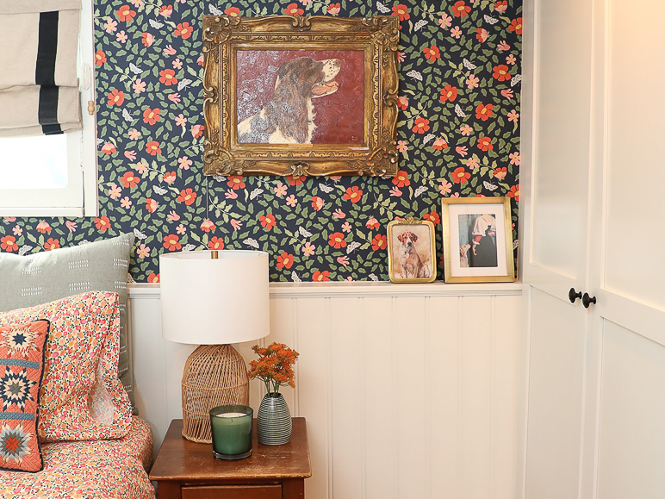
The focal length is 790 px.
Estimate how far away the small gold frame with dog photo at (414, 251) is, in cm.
269.9
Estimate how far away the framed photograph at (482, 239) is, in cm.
270.7
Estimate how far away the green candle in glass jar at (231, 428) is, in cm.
228.7
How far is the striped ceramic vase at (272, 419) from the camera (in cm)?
243.0
